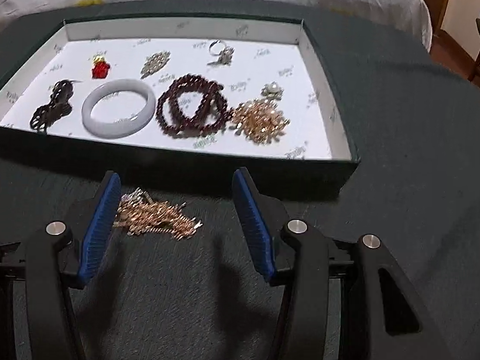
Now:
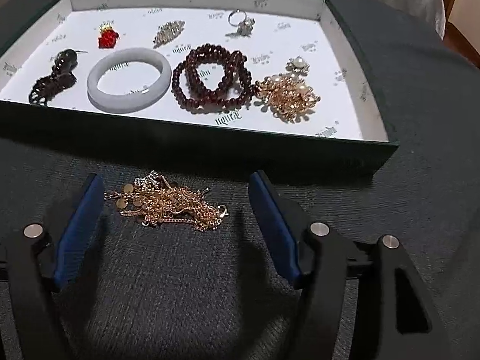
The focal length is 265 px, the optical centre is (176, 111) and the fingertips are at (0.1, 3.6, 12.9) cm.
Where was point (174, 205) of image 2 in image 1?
[154, 217]
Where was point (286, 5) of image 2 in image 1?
[265, 32]
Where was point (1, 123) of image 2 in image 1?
[5, 147]
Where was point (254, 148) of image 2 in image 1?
[227, 168]
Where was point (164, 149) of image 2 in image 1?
[147, 170]
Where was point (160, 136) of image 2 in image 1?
[144, 159]
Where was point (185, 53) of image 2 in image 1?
[169, 82]
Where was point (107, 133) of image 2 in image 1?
[98, 156]
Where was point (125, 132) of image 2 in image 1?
[114, 155]
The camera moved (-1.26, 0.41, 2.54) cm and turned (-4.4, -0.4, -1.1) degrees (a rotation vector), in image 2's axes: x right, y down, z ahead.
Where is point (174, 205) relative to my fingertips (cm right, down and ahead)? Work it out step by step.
Match in image 1: (154, 217)
Lens distortion: small
With the camera's turn undone = (154, 217) rotated by (4.4, 0.4, 1.1) degrees = (155, 194)
Parallax in x = 155 − 174 = -19 px
Pixels from centre = 155 − 176 = -21 px
Depth = (focal length × move right − pixels from centre × move ahead) / parallax = (265 × (-1.26) − (-21) × 2.54) / (-19) = (-333.9 − (-53.34)) / (-19) = -280.56 / (-19) = 14.8 cm
Right of the camera ≈ -0.1 cm
Down from the camera ≈ 5.5 cm
From the fingertips = (right, down, depth) − fingertips = (-0.1, 5.5, 14.8) − (0.1, 3.6, 12.9) = (-0.2, 1.9, 1.9) cm
Between the fingers? no
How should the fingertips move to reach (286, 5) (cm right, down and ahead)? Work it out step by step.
Match in image 1: (265, 32)
Lens distortion: too large to triangulate
Depth by eye ≈ 26.9 cm
Right of the camera ≈ 12.7 cm
Down from the camera ≈ -12.2 cm
From the fingertips = (right, down, depth) − fingertips = (12.7, -12.2, 26.9) − (0.1, 3.6, 12.9) = (12.6, -15.8, 14.0) cm
Between the fingers? no
